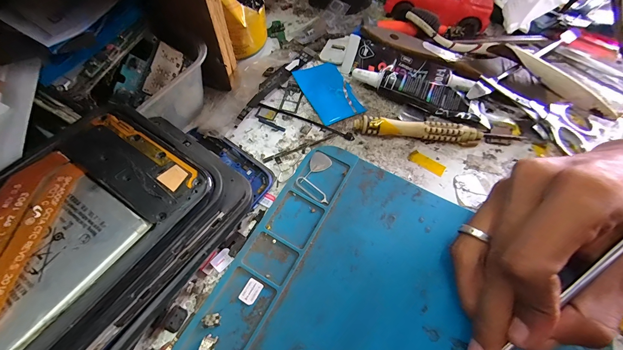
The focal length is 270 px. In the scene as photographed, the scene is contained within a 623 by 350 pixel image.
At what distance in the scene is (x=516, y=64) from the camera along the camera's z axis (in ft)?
0.74

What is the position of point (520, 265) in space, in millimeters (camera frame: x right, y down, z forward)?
(85, 37, 111)

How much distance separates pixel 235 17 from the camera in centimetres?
19.8

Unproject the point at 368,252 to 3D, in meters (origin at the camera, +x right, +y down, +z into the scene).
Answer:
(0.034, 0.047, 0.164)

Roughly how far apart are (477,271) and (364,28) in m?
0.20

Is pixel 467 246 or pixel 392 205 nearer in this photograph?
pixel 467 246

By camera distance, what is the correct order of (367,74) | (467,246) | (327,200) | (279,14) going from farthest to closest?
(279,14) > (367,74) > (327,200) > (467,246)

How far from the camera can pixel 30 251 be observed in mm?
94

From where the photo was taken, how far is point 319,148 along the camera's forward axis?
19.7 cm

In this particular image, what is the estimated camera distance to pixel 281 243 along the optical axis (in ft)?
0.54

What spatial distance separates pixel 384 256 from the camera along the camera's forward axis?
164mm

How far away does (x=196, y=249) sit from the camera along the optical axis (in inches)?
4.94

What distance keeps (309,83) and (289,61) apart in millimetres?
29

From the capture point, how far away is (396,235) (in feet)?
0.56

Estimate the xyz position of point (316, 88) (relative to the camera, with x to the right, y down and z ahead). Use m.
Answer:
(0.004, -0.071, 0.225)

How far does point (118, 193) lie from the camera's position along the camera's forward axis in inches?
4.24

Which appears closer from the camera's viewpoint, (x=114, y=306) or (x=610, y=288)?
(x=114, y=306)

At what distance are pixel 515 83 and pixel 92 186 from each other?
293 mm

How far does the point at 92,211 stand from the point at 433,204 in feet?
0.60

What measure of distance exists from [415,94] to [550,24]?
0.17 metres

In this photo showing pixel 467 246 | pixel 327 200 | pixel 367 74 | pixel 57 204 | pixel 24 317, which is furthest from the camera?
pixel 367 74

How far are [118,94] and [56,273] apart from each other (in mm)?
117

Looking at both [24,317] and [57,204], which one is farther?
[57,204]
